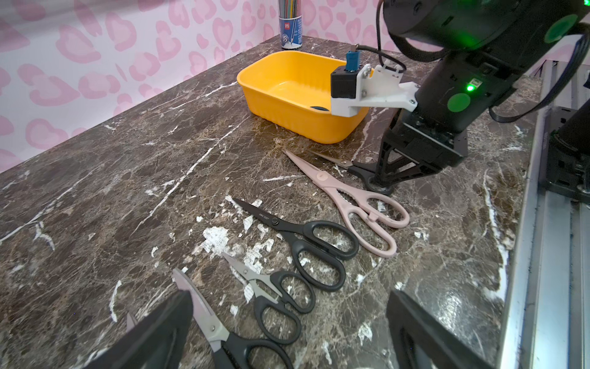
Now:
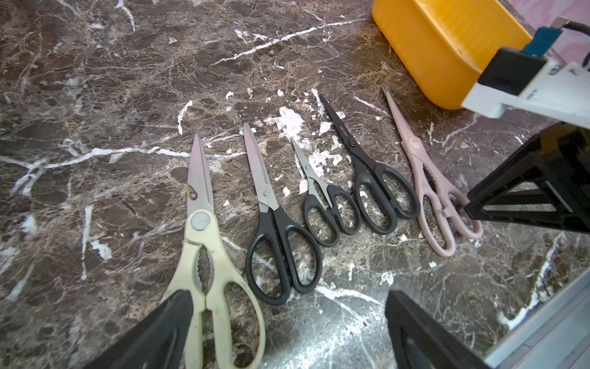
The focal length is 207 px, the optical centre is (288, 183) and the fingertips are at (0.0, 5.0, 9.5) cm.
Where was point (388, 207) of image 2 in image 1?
[331, 260]
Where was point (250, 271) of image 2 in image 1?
out of view
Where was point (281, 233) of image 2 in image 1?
[241, 364]
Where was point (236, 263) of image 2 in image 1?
out of view
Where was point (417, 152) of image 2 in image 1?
[327, 183]
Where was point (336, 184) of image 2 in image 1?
[277, 268]
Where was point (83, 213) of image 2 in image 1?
out of view
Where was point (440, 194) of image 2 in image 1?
[361, 204]
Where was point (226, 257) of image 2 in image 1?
out of view
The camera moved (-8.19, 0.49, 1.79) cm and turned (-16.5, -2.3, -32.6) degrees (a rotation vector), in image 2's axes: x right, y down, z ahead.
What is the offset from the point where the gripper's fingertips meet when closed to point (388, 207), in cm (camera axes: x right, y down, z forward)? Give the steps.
Same point in image 1: (331, 260)
Lens distortion: small
With the camera's turn undone = (331, 260) rotated by (16.5, 2.3, 32.6) degrees = (307, 212)
Parallax in x = 307 - 388 = -81 px
Pixels from centre = 307 - 288 = 19 px
Depth = (focal length · move right - pixels from centre · move ahead) / parallax = (207 · (-8.19) - 19 · 1.79) / (-81) = (-1695.33 - 34.01) / (-81) = -1729.34 / (-81) = 21.3 cm
Right of the camera = (x - centre x) · depth / focal length = (388 - 288) · 21.3 / 207 = 10.3 cm
Down from the camera = (y - centre y) · depth / focal length = (207 - 183) · 21.3 / 207 = 2.5 cm
From the fingertips = (right, down, depth) - fingertips = (10.3, 2.5, 21.3) - (0.0, 5.0, 9.5) = (10.3, -2.5, 11.8) cm
Between the fingers? no
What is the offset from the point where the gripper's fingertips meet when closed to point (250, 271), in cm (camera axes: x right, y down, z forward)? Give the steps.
Same point in image 1: out of view, so can't triangulate
Depth ≈ 17.2 cm
Right of the camera ≈ -3.2 cm
Down from the camera ≈ 6.8 cm
From the fingertips = (right, down, depth) - fingertips = (-3.2, 6.8, 17.2) - (0.0, 5.0, 9.5) = (-3.2, 1.8, 7.7) cm
Between the fingers? no
